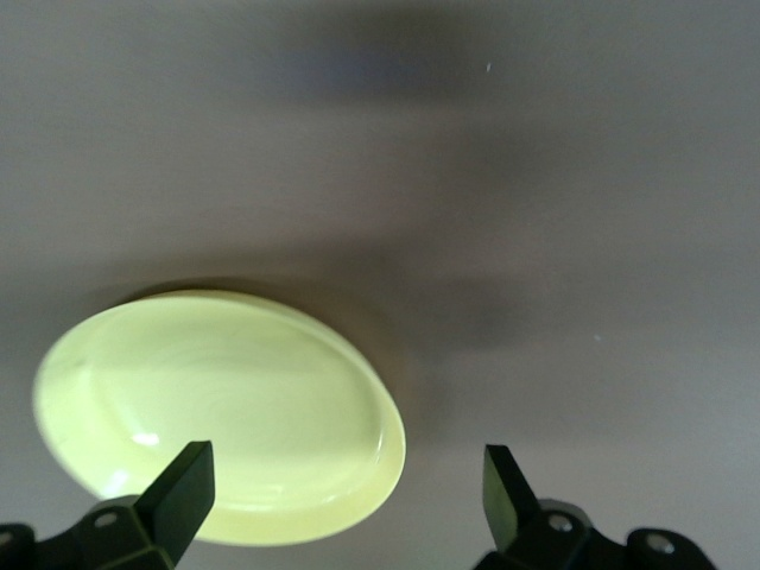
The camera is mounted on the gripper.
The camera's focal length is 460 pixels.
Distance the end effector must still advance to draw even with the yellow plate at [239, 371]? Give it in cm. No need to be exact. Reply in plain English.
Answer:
The yellow plate at [239, 371] lies ahead of the gripper tips, along the gripper axis, by 7 centimeters.
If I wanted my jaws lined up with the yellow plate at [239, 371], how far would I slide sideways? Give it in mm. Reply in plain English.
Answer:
Lining my fingers up with the yellow plate at [239, 371] takes a sideways move of 61 millimeters to the left.
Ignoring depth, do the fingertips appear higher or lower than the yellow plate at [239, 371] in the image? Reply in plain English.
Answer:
In the image, the fingertips appear lower than the yellow plate at [239, 371].
